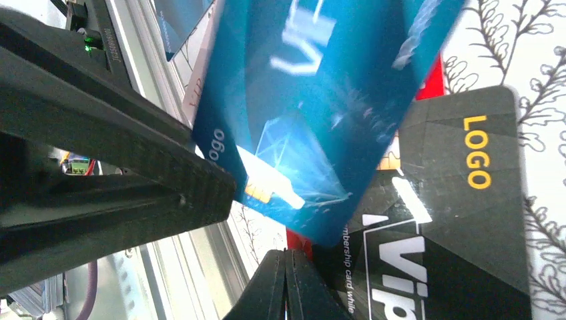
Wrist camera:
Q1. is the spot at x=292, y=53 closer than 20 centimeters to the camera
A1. Yes

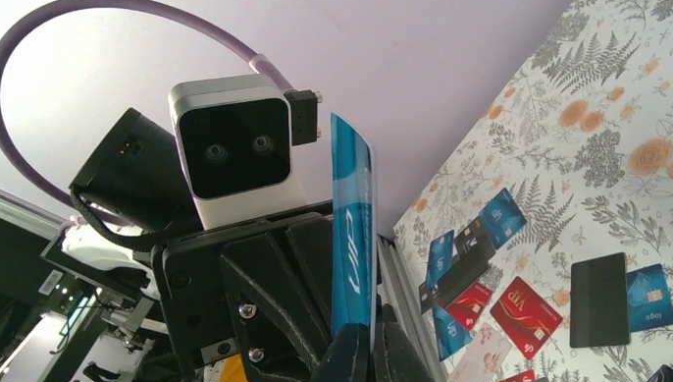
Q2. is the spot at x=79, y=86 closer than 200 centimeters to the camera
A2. Yes

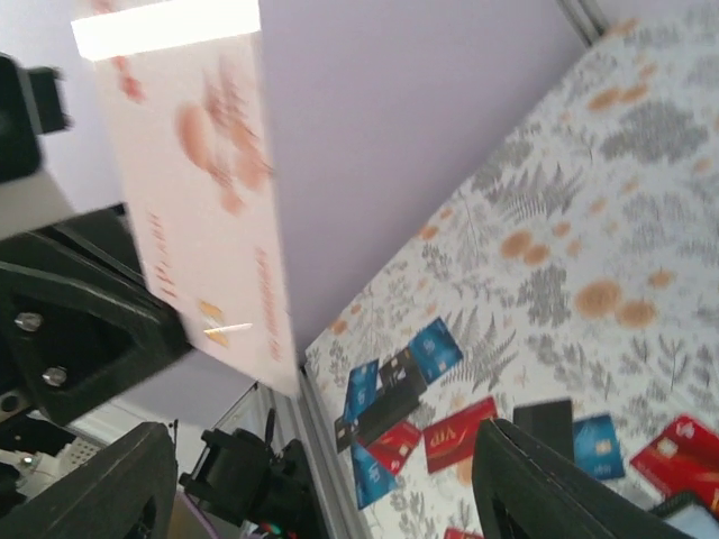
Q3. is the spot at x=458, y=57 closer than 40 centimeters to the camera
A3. No

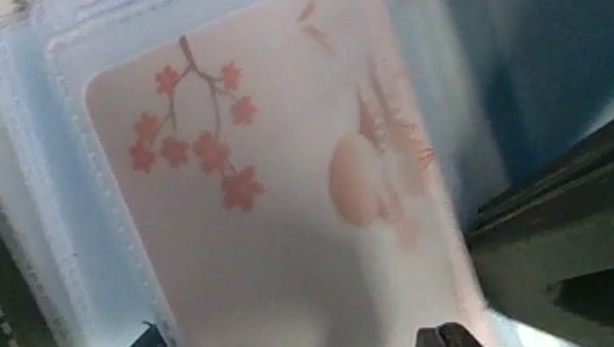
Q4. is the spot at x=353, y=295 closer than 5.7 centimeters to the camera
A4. No

